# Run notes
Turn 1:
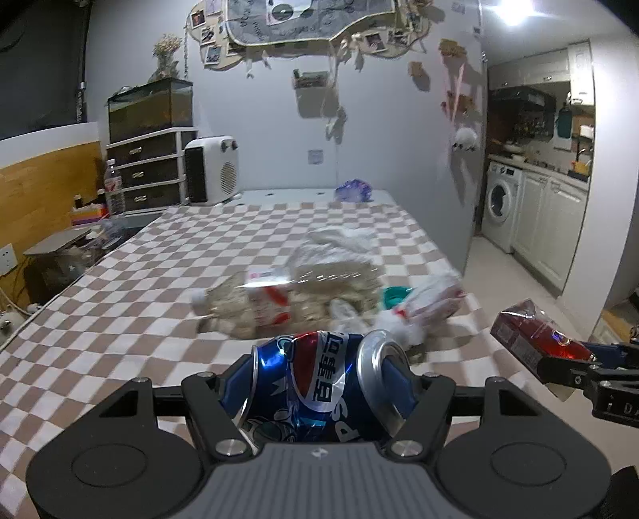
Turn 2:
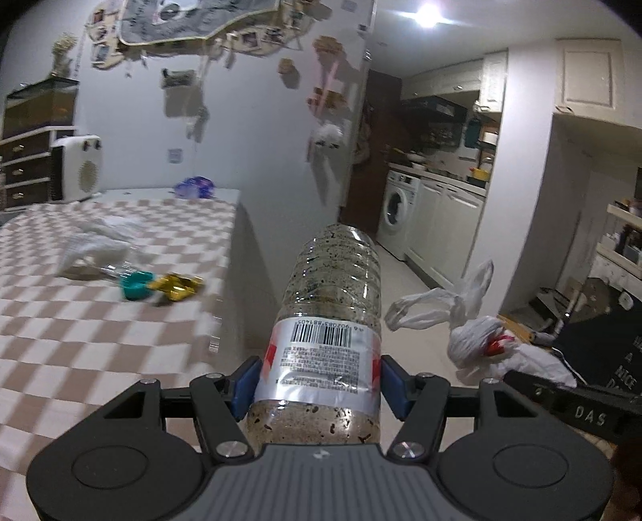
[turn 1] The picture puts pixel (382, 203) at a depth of 32.8 inches.
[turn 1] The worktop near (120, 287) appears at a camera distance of 17.6 inches.
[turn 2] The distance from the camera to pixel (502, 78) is 52.0 inches.
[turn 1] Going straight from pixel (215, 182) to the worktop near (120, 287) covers 20.7 inches.
